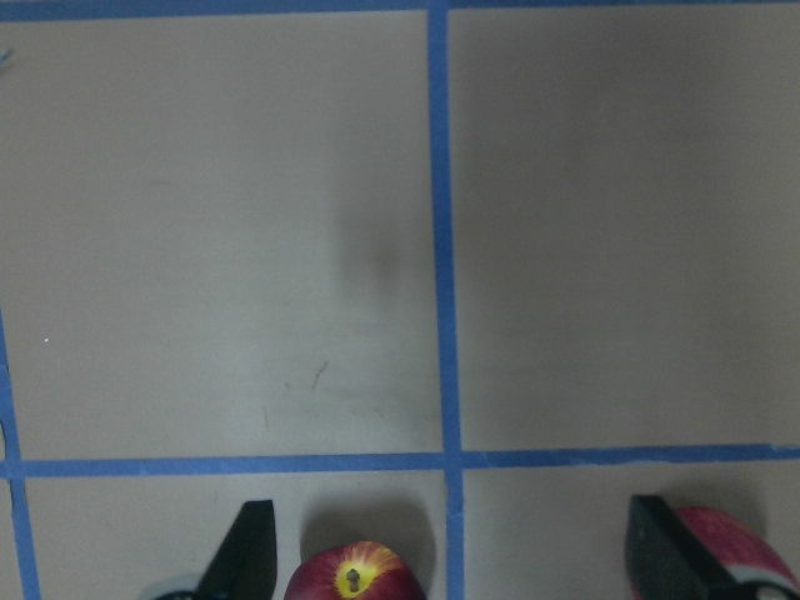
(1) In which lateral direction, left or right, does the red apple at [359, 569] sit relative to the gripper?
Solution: Left.
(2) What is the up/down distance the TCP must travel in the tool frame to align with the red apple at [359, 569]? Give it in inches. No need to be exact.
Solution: Down by 4 inches.
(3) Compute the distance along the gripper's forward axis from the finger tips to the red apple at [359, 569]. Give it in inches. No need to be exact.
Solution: Roughly 5 inches.
